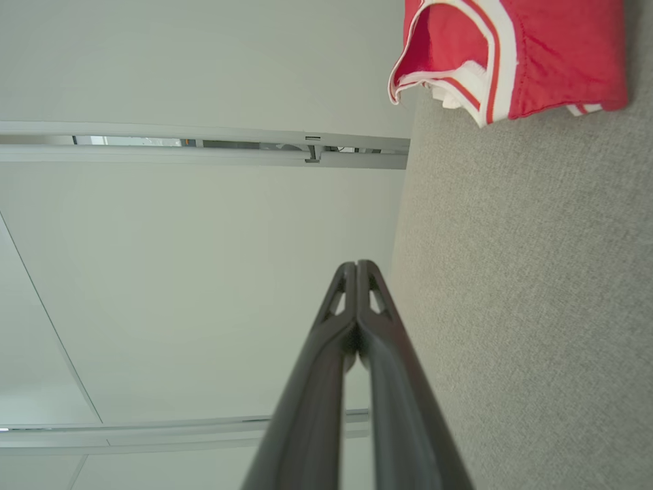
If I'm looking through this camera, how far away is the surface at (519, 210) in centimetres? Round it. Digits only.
20
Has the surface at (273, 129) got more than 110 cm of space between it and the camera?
no
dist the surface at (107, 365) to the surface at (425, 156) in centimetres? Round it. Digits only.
112
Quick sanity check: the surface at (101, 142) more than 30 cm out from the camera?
yes
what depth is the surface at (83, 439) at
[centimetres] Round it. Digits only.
117
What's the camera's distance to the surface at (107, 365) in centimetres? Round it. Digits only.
103
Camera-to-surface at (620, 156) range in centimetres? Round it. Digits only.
14
